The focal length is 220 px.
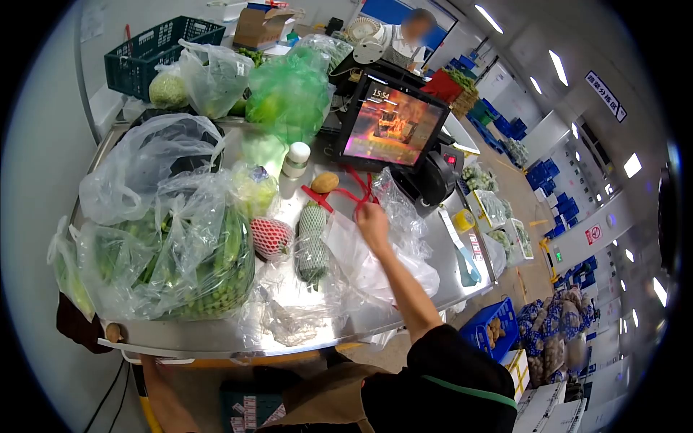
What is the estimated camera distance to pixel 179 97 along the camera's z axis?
57.3 cm

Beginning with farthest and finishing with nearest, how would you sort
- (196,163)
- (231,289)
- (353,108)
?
1. (353,108)
2. (196,163)
3. (231,289)

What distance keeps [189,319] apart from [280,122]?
0.66 meters

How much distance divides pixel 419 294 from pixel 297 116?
2.059 feet

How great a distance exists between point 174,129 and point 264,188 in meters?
0.37

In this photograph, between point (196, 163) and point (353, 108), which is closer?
point (196, 163)

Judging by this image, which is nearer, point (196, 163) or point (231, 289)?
point (231, 289)

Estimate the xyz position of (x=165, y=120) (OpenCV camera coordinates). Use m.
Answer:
(-0.419, -0.240, 0.382)

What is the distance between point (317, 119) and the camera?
0.76 meters

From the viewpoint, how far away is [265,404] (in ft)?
3.09

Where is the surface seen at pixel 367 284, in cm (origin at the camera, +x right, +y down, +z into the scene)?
(8.9, 19.2, 62.8)

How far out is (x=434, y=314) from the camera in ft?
1.25

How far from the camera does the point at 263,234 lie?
50.4 centimetres

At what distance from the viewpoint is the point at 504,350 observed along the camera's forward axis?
1.35 meters

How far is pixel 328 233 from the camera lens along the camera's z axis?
23.09 inches

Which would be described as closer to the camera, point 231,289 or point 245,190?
point 231,289

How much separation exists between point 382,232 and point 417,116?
499 mm

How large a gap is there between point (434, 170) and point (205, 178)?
0.88 meters

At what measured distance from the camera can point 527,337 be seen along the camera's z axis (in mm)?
1505

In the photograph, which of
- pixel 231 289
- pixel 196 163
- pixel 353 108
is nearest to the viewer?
pixel 231 289

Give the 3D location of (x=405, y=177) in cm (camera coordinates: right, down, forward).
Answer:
(32.0, -19.5, 99.4)

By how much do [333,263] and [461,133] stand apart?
173.8cm

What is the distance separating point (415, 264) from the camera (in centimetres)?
67.2
